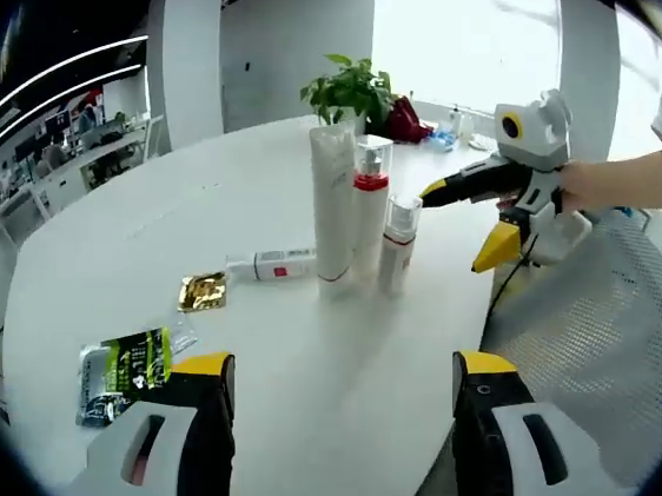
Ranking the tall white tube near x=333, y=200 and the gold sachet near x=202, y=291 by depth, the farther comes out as the gold sachet.
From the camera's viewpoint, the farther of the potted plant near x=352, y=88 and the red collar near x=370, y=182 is the potted plant.
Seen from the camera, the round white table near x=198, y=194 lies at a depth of 0.511 metres.
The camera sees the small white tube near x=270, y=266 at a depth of 0.296 metres.
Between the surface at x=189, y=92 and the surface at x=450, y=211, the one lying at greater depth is the surface at x=189, y=92.
